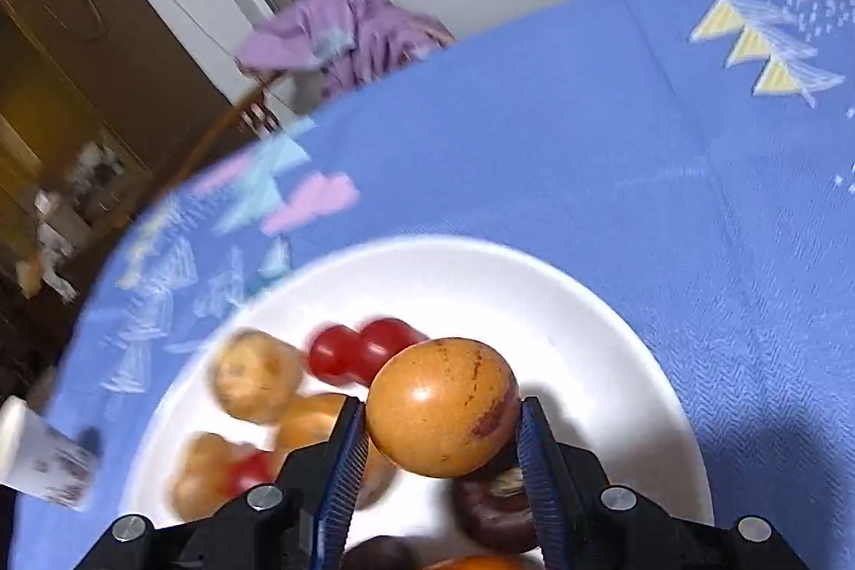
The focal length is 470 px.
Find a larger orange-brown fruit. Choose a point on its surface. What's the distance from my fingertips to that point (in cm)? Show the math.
Where the fingertips would meet: pixel (447, 421), depth ≈ 12.9 cm
Larger orange-brown fruit: pixel (441, 406), depth ≈ 10.8 cm
Forward = object depth - fingertip depth = 10.8 - 12.9 = -2.1 cm
Right of the fingertips ≈ -0.2 cm
Down from the fingertips ≈ -1.0 cm
Straight-line distance = √(forward² + right² + down²) = √((-2.1)² + (-0.2)² + (-1.0)²) = 2.3 cm
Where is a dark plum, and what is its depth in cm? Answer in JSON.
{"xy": [495, 501], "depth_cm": 13.1}
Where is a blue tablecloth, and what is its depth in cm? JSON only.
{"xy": [593, 152], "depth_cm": 23.9}
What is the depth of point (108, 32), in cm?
81.9
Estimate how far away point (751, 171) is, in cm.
18.6
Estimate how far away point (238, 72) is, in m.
1.180
